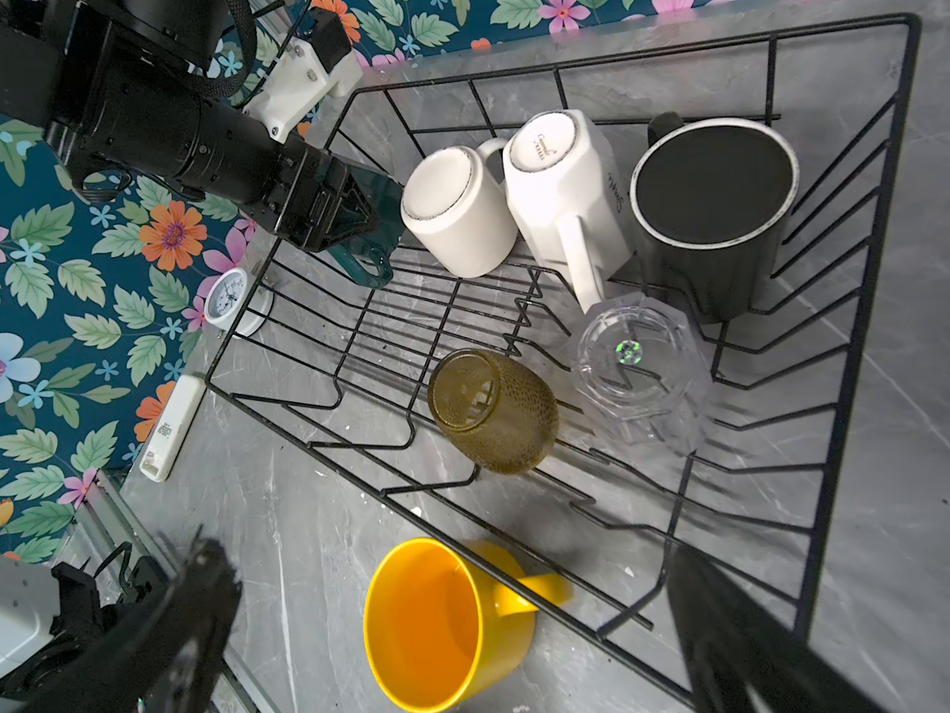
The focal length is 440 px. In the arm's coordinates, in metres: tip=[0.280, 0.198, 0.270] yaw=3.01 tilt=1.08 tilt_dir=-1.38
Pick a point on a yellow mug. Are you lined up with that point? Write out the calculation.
Yellow mug: pixel (421, 623)
Where the gripper would land if it went straight down: (641, 581)
Offset right in the picture ~ -0.143 m
Offset up in the picture ~ -0.023 m
Picture right, in the arm's axes = (cos(yaw), sin(yaw)) = (cos(3.01), sin(3.01)) = (-0.991, 0.131)
Picture up, in the arm's axes = (-sin(yaw), cos(yaw)) = (-0.131, -0.991)
Move = offset right * picture right + offset up * picture up = -0.143 * (-0.991, 0.131) + (-0.023) * (-0.131, -0.991) = (0.145, 0.004) m
New position = tip + move = (0.280, 0.198) + (0.145, 0.004) = (0.425, 0.202) m
Length of the move = sqrt(0.145**2 + 0.004**2) = 0.145 m
Lined up (within 0.02 m)? 0.145 >= 0.02, so no
